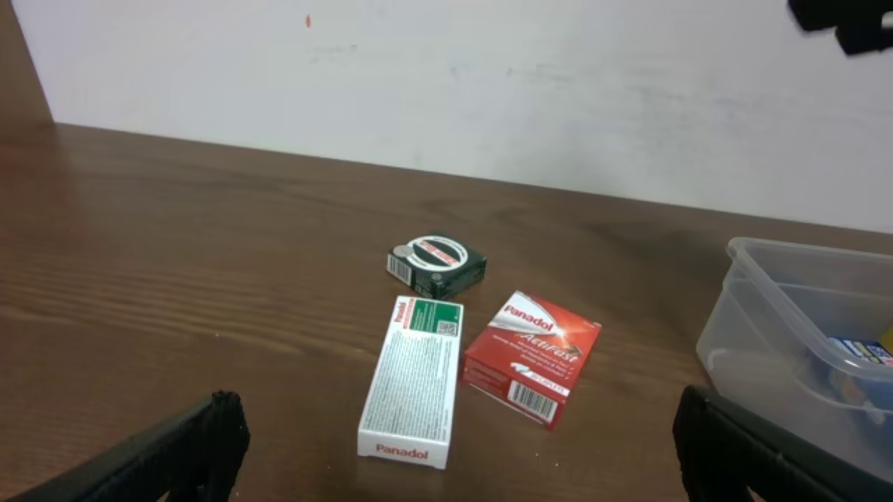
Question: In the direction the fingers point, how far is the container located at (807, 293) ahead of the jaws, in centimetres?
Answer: 21.8 centimetres.

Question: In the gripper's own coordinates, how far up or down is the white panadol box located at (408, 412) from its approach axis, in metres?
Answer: 0.122 metres down.

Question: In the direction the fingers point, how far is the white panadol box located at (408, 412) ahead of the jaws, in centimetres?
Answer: 12.0 centimetres.

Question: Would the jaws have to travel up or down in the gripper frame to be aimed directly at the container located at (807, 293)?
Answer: Down.

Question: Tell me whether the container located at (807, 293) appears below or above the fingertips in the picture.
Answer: Above.

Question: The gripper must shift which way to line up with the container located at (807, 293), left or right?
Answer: Right.

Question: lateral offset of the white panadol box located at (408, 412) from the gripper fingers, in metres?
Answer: 0.023 metres left.

